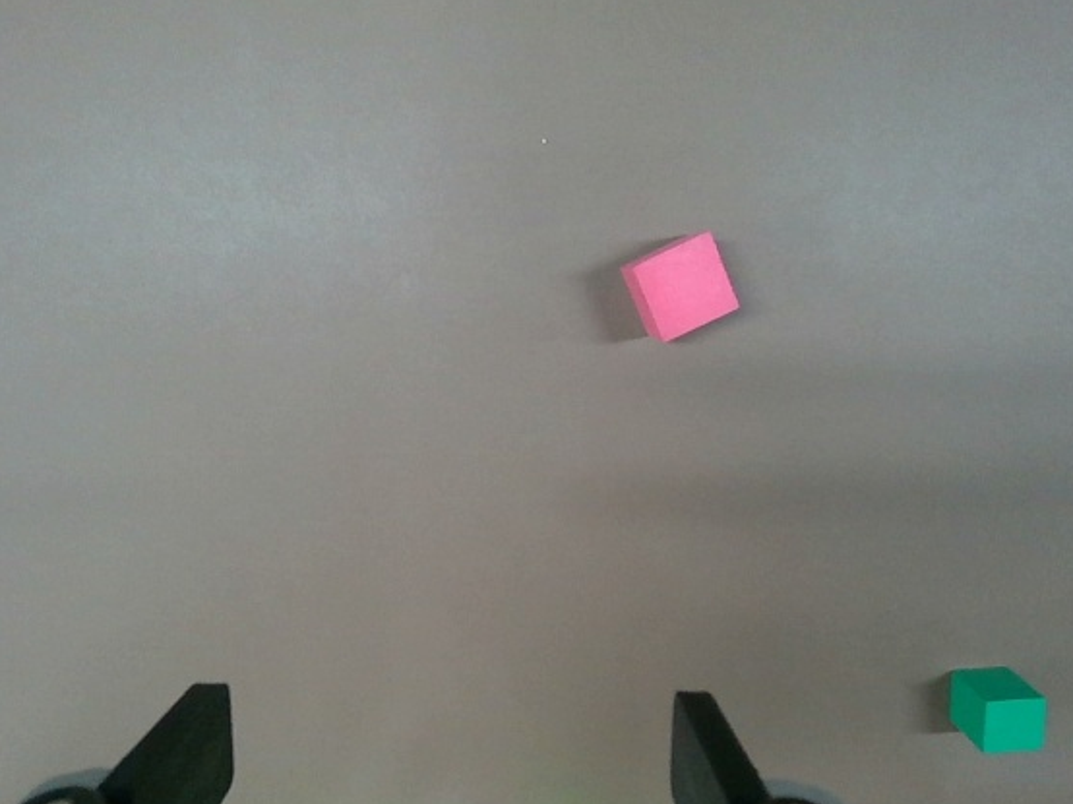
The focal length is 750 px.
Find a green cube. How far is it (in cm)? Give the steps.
Location: (1000, 711)
Opposite edges: (999, 667), (999, 752)
Size in the image = 752 - 667 = 85 px
Real size ≈ 7.3 cm
Distance = focal length · real size / size in the image = 750 · 7.3 / 85 = 64.4 cm
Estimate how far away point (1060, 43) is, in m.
0.543
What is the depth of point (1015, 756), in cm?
68.3
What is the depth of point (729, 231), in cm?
57.9
